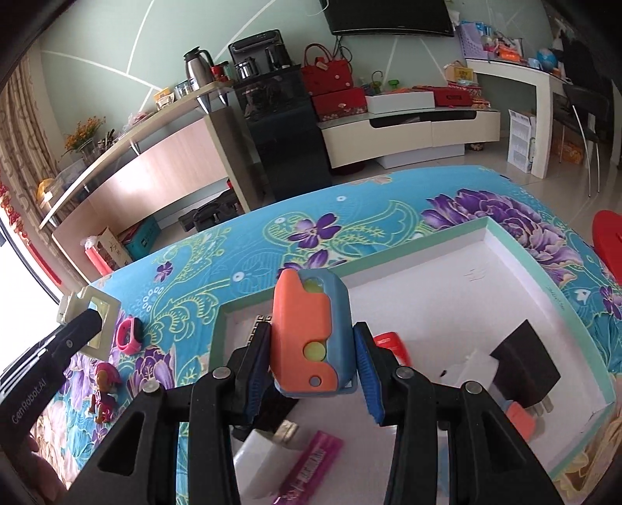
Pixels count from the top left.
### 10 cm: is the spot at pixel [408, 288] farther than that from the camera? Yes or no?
Yes.

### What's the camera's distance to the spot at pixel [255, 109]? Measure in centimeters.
I'd say 90.8 cm.

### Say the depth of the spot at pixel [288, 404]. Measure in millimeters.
I'd say 154 mm.

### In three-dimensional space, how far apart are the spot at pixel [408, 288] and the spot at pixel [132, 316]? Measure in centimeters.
It's about 37.4 cm.

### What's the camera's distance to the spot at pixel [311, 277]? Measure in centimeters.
Depth: 12.5 cm.

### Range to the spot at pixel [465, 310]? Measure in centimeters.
I'd estimate 16.7 cm.

